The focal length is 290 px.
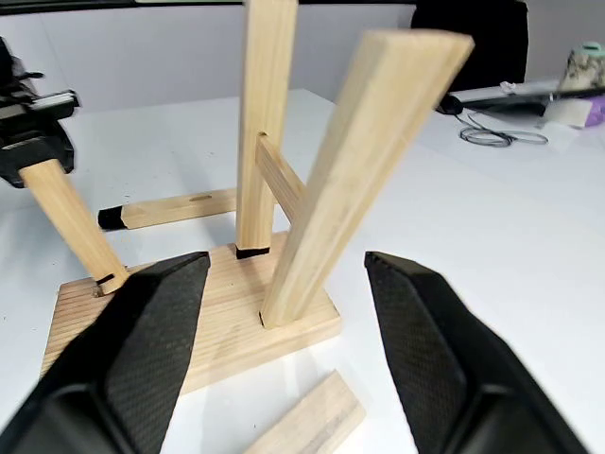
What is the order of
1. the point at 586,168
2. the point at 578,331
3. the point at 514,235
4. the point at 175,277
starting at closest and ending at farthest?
the point at 175,277
the point at 578,331
the point at 514,235
the point at 586,168

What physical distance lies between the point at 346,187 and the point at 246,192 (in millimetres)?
151

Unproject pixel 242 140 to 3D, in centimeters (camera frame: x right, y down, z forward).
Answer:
(-4.5, -9.0, 25.0)

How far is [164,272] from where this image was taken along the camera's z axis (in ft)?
0.254

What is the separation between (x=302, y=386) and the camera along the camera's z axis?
231 mm

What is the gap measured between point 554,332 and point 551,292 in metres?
0.056

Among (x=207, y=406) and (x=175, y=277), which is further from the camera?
(x=207, y=406)

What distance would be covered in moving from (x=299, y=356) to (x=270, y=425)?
0.188 feet

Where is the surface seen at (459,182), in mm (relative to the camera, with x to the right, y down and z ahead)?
(275, -102, 475)

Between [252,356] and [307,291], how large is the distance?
73 millimetres

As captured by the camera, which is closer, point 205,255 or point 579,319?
point 205,255

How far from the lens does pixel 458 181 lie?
478mm

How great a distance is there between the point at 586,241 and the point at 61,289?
1.968 ft

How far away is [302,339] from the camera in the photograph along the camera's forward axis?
0.248m

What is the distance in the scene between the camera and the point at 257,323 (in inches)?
9.79

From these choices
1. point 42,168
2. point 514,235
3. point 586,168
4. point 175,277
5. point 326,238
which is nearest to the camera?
point 175,277

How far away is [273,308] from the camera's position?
222mm

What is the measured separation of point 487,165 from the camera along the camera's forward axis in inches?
20.63

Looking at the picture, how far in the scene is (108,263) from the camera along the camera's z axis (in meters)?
0.255

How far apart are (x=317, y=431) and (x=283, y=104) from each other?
24.6 cm

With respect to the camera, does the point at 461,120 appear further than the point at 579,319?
Yes

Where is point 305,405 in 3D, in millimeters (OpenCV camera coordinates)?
(9, 114, 202)

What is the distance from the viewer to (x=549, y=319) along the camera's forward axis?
0.276 meters
